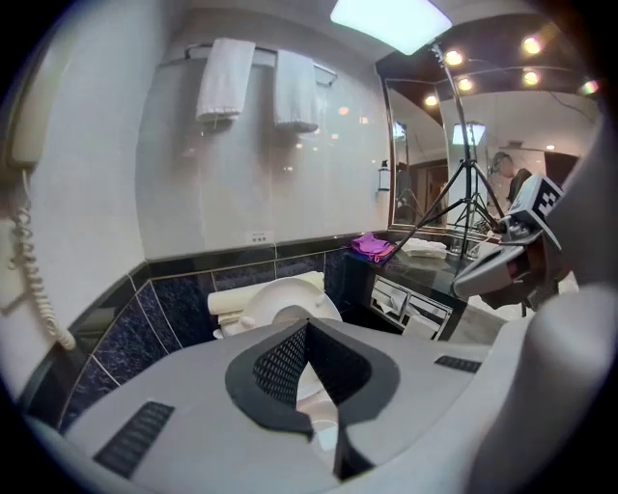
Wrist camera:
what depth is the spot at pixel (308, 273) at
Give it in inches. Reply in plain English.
About 23.2 inches.
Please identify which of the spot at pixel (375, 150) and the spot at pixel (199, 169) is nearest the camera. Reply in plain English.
The nearer one is the spot at pixel (199, 169).
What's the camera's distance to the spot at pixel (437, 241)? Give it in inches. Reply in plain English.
I'd say 27.8 inches.
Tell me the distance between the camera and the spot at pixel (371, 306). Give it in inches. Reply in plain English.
Roughly 23.6 inches from the viewpoint.
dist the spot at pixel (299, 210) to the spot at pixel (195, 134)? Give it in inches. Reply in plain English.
Around 17.5 inches, point to point.
